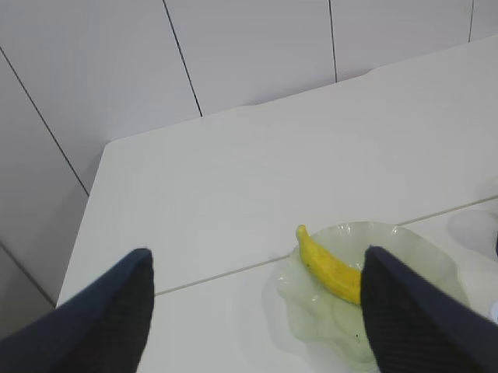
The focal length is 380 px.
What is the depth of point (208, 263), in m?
0.63
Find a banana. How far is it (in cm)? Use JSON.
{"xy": [341, 279], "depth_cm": 50.9}
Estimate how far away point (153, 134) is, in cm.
109.1
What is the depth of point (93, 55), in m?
0.97
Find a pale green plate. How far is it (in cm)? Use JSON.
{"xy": [320, 318], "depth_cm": 50.1}
